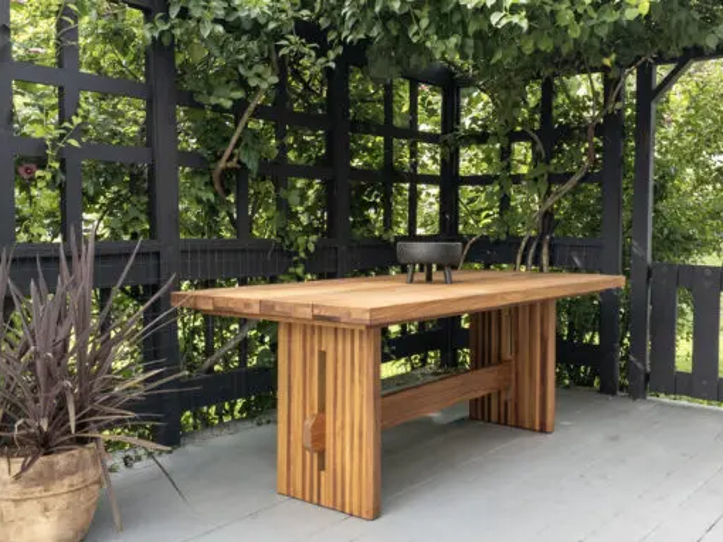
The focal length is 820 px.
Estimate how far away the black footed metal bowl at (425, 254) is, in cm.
329.7
